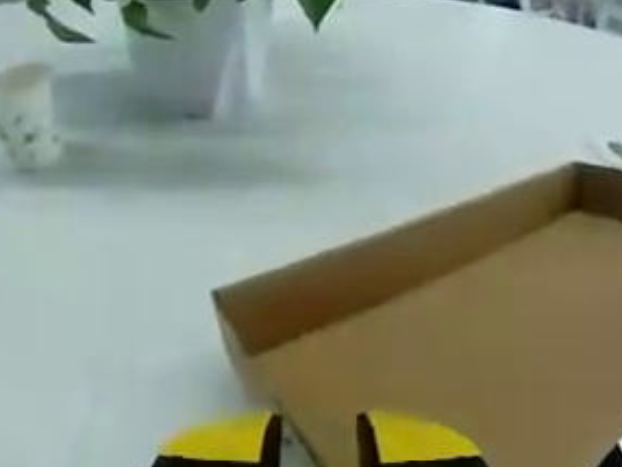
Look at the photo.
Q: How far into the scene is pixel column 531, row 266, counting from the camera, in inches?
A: 10.6 in
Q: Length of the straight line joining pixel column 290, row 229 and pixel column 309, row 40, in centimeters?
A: 38.6 cm
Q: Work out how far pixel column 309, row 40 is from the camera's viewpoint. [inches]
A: 23.9 in
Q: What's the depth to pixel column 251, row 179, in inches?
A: 14.5 in
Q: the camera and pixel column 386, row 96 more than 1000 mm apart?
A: no
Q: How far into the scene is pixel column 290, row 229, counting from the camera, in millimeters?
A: 328 mm
